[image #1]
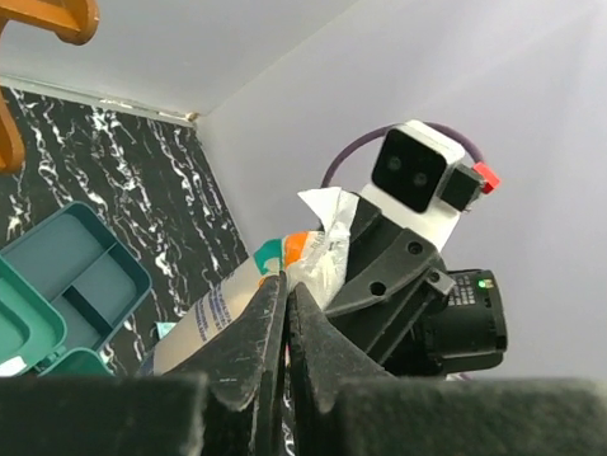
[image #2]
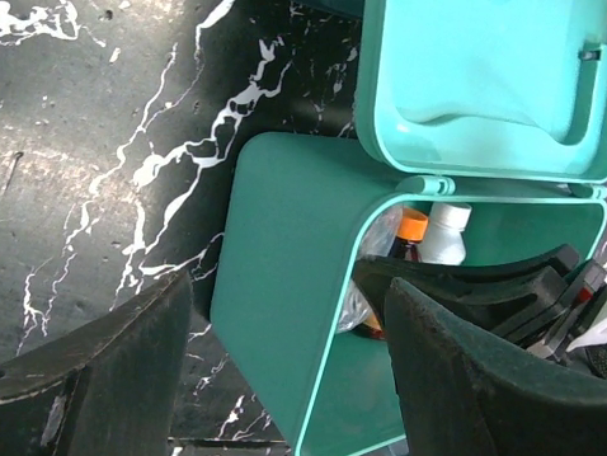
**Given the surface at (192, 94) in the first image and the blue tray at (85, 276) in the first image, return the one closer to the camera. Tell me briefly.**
The blue tray at (85, 276) in the first image is in front.

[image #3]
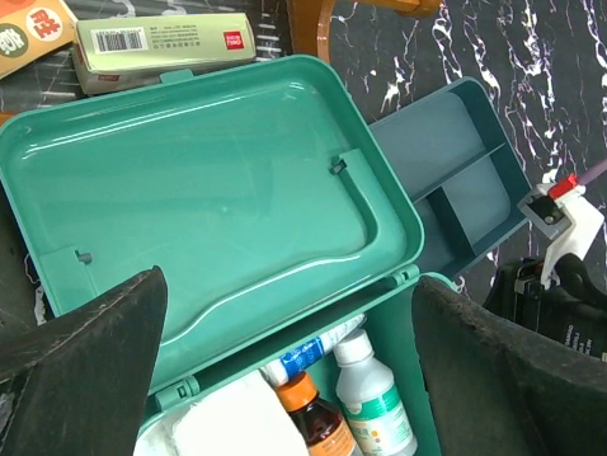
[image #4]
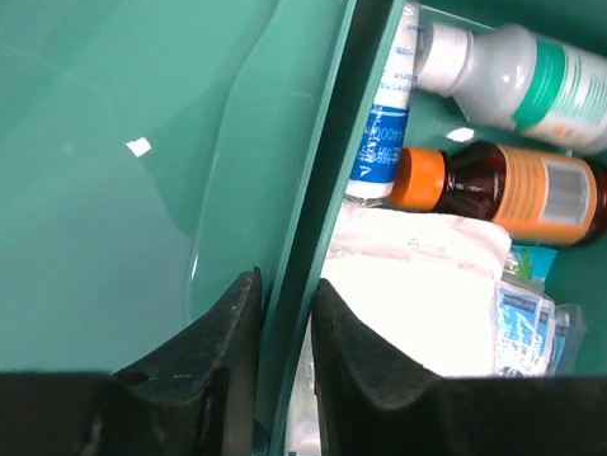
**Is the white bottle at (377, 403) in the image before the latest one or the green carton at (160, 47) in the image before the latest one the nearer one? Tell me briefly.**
The closer one is the green carton.

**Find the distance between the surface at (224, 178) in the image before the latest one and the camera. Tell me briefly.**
Somewhere near 30.3 centimeters.

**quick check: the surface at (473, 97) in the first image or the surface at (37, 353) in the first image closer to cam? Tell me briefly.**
Looks like the surface at (37, 353) in the first image.

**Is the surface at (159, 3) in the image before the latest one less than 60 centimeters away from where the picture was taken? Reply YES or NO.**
YES.

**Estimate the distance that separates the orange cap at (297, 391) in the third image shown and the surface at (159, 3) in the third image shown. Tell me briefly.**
It's about 31.0 centimeters.

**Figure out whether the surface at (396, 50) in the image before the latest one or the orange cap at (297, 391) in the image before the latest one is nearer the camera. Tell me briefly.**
The orange cap at (297, 391) in the image before the latest one is nearer.

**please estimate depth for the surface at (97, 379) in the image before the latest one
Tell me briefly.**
Around 9.8 centimeters.

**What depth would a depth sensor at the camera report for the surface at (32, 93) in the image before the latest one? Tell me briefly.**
It's about 32.8 centimeters away.

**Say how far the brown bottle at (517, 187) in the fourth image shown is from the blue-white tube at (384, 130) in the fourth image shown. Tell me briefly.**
Looks like 6.5 centimeters.

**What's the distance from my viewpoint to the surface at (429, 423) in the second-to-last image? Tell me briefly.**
37.2 centimeters.

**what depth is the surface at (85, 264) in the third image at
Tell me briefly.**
25.5 centimeters, roughly.

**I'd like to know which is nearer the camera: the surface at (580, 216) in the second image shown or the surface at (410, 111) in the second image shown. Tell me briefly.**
The surface at (410, 111) in the second image shown, by the look of it.

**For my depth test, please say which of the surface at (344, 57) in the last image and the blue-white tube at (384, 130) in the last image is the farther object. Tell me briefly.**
Farther: the blue-white tube at (384, 130) in the last image

